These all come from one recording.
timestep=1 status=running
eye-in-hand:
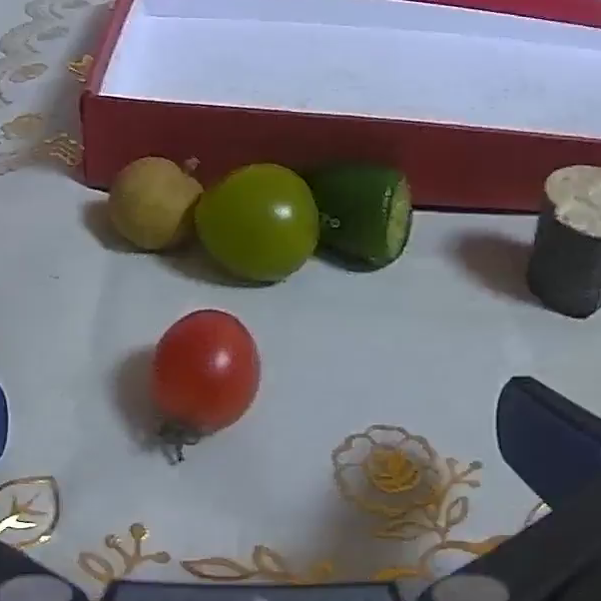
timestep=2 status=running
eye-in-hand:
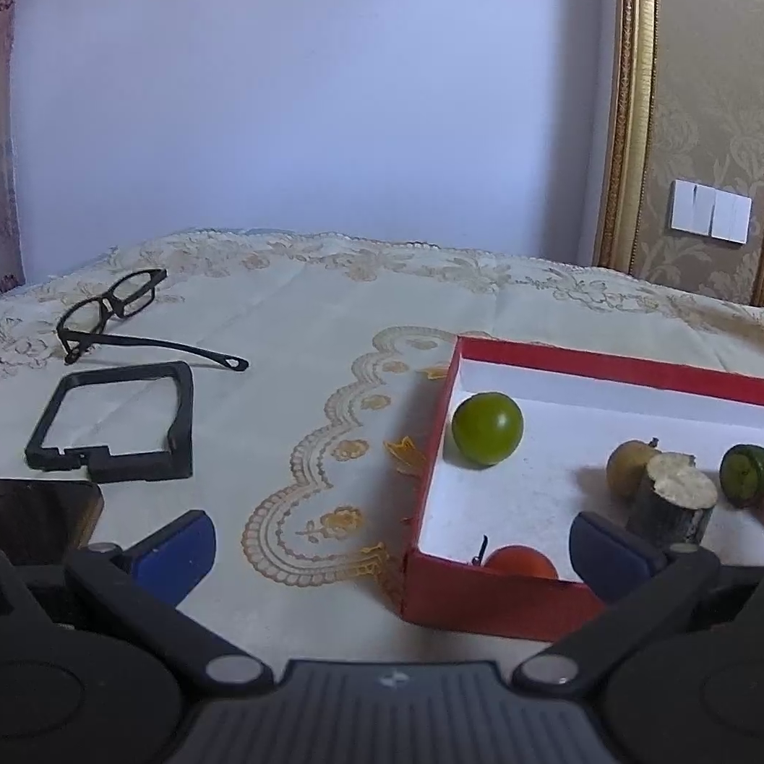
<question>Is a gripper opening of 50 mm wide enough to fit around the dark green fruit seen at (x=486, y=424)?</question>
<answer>yes</answer>
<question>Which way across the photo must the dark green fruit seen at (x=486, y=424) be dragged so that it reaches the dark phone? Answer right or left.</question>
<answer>left</answer>
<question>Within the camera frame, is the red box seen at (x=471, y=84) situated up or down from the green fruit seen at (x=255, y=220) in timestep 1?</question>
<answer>up</answer>
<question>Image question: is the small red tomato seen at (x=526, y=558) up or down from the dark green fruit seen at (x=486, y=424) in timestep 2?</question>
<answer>down</answer>
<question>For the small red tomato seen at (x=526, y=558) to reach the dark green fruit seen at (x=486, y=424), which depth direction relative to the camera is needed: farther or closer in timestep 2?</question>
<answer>farther</answer>
